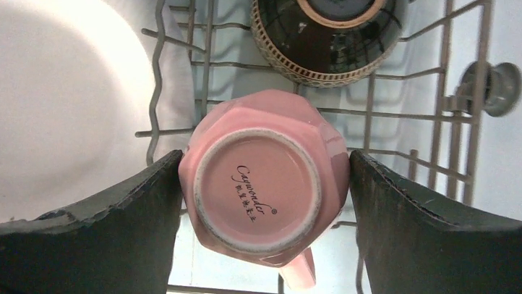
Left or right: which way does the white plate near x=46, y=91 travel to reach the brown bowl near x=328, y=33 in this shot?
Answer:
right
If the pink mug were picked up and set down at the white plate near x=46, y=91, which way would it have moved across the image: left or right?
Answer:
left
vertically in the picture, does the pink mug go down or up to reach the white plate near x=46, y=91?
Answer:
up
